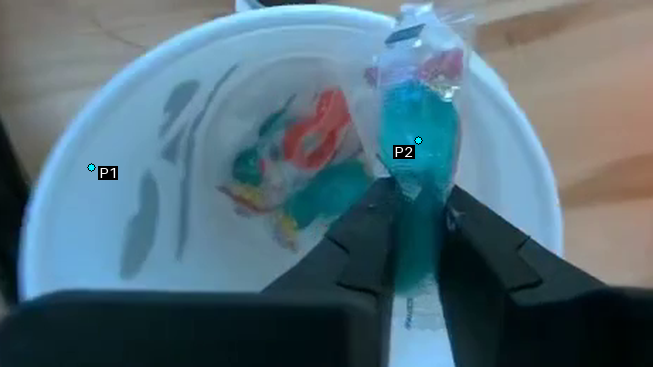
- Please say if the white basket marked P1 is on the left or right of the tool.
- Left
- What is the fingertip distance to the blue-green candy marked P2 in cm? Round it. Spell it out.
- Two centimetres
